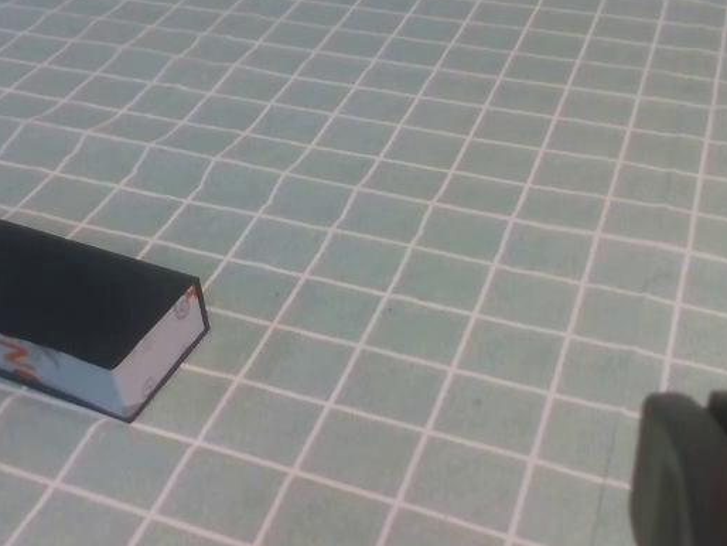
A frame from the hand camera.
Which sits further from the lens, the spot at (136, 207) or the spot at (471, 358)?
the spot at (136, 207)

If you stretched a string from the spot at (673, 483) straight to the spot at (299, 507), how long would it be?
approximately 0.274 m

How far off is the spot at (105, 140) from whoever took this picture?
approximately 0.578 m

